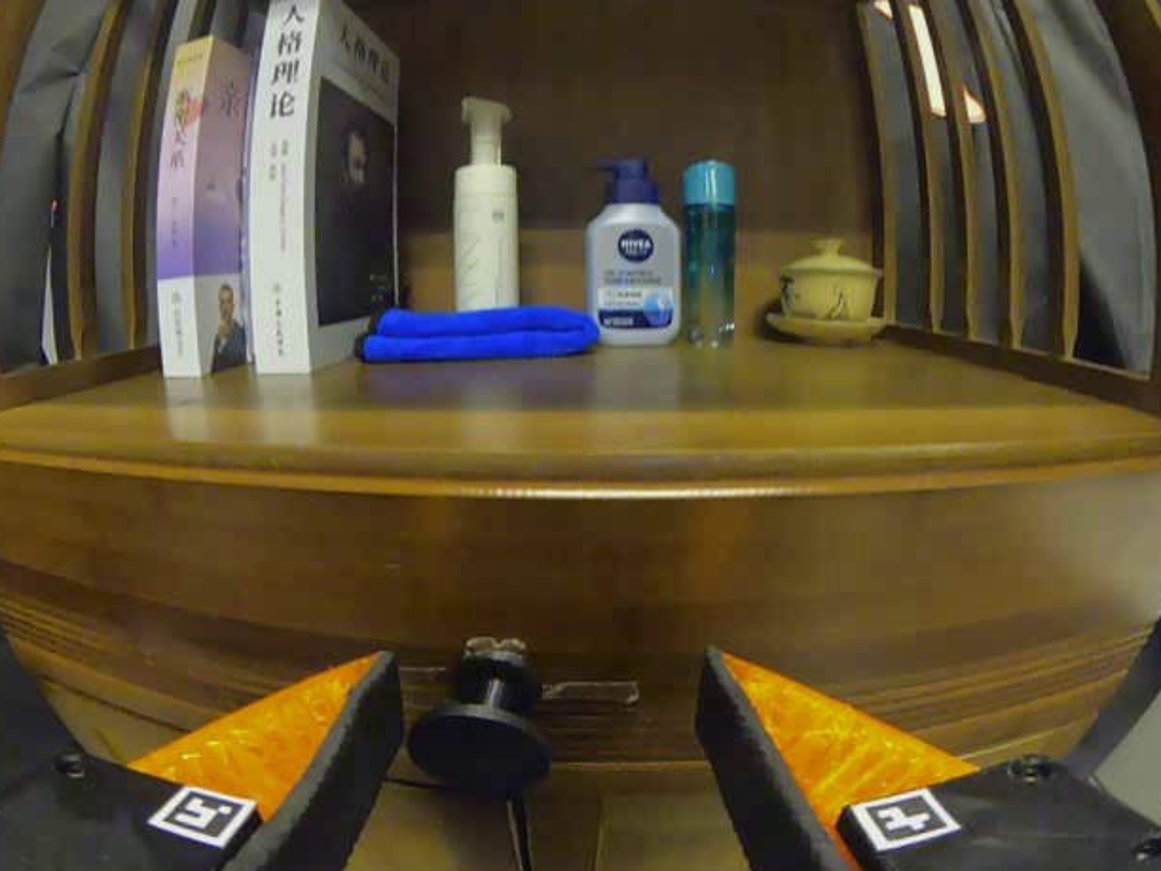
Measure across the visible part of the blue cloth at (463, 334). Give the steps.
Real size: about 13.0 cm
Opposite edges: (366, 337), (596, 330)
Size in pixels = sqrt((596 - 366)^2 + (337 - 330)^2) = 230 px
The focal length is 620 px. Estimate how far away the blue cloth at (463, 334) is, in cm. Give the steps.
Distance from the camera = focal length * real size / size in pixels = 620 * 13.0 / 230 = 35.0 cm
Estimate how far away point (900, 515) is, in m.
0.155
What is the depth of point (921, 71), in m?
0.330
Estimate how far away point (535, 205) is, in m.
0.479
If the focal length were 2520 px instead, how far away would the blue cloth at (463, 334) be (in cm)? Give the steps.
Distance from the camera = focal length * real size / size in pixels = 2520 * 13.0 / 230 = 142.4 cm
